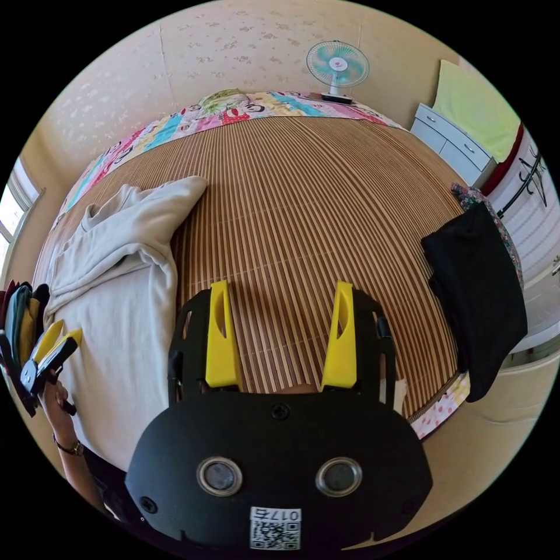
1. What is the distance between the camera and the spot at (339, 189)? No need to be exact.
I'd say 24 centimeters.
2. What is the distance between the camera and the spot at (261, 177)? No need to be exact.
I'd say 25 centimeters.
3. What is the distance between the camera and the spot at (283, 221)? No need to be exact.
I'd say 22 centimeters.
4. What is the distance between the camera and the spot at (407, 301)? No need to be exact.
I'd say 17 centimeters.
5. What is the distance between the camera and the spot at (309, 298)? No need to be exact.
I'd say 17 centimeters.
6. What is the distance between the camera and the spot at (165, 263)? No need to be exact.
I'd say 17 centimeters.
